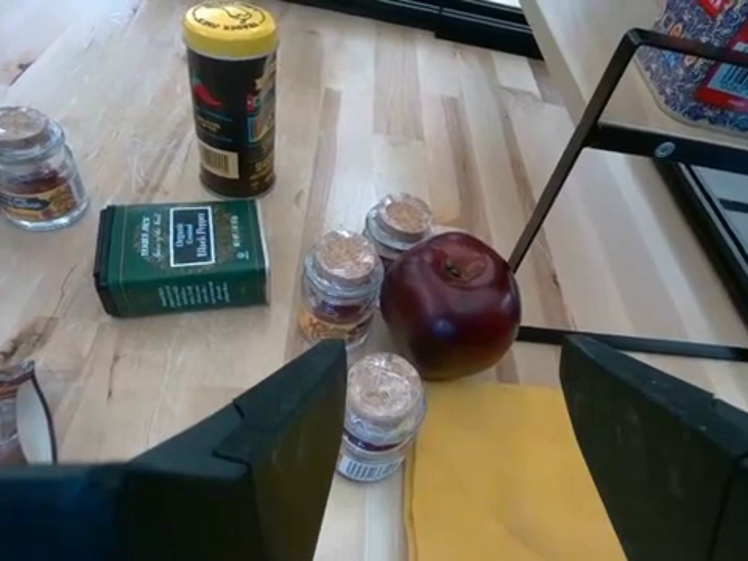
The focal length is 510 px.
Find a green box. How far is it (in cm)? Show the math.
Pixel: (181, 251)
Edge pixels: (178, 204), (183, 310)
Size in the image = sqrt((183 - 178)^2 + (310 - 204)^2) = 106 px
Real size ≈ 5.8 cm
Depth = focal length * real size / size in the image = 510 * 5.8 / 106 = 27.9 cm
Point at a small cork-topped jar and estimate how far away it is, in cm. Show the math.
Pixel: (343, 271)
Edge pixels: (303, 281), (377, 295)
Size in the image = sqrt((377 - 303)^2 + (295 - 281)^2) = 75 px
Real size ≈ 3.6 cm
Depth = focal length * real size / size in the image = 510 * 3.6 / 75 = 24.5 cm
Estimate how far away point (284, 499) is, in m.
0.070
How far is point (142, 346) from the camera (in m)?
0.253
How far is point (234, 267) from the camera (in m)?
0.257
